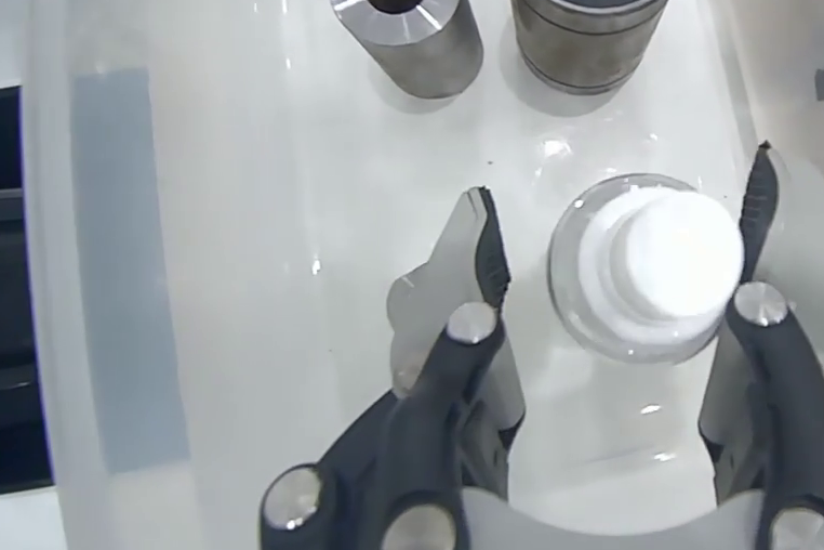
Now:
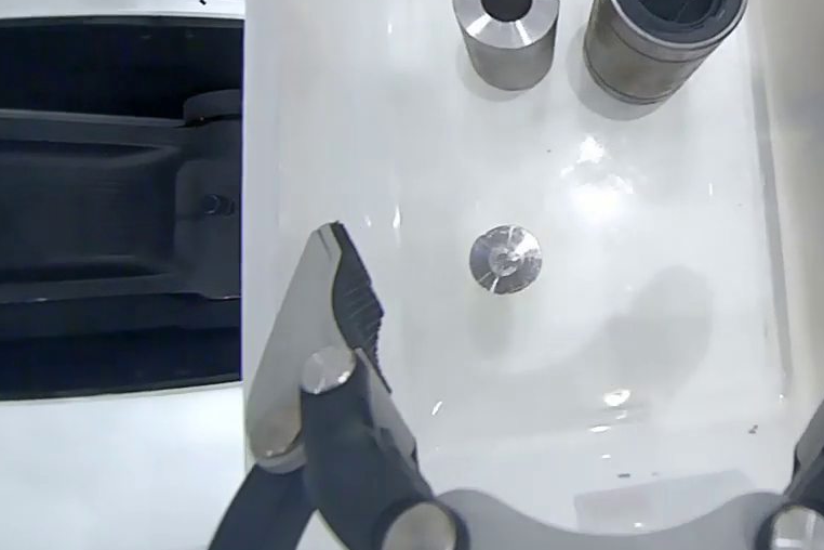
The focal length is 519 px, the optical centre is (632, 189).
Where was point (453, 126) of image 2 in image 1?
[375, 149]
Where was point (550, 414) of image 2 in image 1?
[530, 472]
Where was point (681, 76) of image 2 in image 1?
[629, 51]
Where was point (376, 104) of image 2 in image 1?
[283, 135]
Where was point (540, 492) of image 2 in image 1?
out of view
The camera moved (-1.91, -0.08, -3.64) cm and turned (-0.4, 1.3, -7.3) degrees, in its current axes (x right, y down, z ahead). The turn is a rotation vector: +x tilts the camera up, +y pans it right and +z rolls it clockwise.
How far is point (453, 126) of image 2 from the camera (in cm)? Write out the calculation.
Match in image 1: (375, 149)
Lens distortion: small
Corrected for the turn = (375, 149) rotated by (0.4, -1.3, 7.3) degrees = (368, 111)
Shift in x = 368 - 453 = -85 px
Pixels from centre = 368 - 632 = -264 px
Depth = (focal length * move right - pixels from centre * move ahead) / shift = (519 * (-1.91) - (-264) * (-3.64)) / (-85) = (-991.29 - 960.96) / (-85) = -1952.25 / (-85) = 23.0 cm
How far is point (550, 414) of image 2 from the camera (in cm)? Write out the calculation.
Match in image 1: (530, 472)
Lens distortion: small
Corrected for the turn = (530, 472) rotated by (0.4, -1.3, 7.3) degrees = (483, 453)
Shift in x = 483 - 550 = -67 px
Pixels from centre = 483 - 632 = -149 px
Depth = (focal length * move right - pixels from centre * move ahead) / shift = (519 * (-1.91) - (-149) * (-3.64)) / (-67) = (-991.29 - 542.36) / (-67) = -1533.65 / (-67) = 22.9 cm
